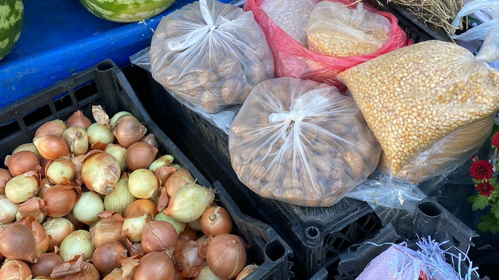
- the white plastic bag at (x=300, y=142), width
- 24.1 centimetres.
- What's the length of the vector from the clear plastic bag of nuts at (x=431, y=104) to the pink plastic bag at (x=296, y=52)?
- 28.2 centimetres.
